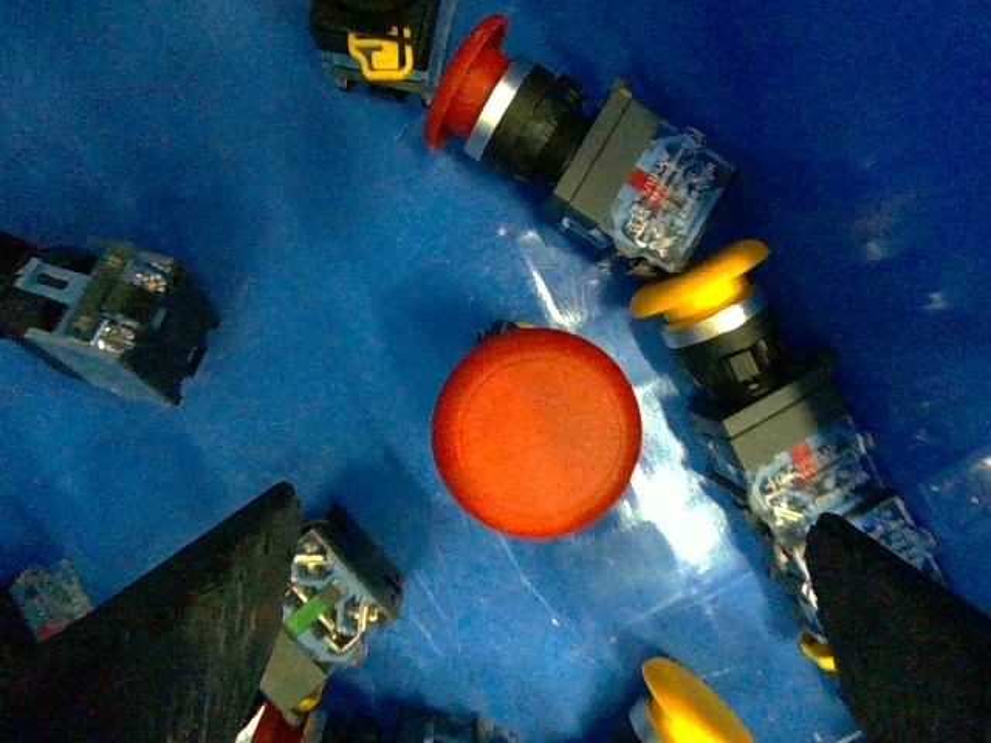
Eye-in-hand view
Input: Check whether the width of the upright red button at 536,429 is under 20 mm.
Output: No
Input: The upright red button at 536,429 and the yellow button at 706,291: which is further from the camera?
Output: The yellow button
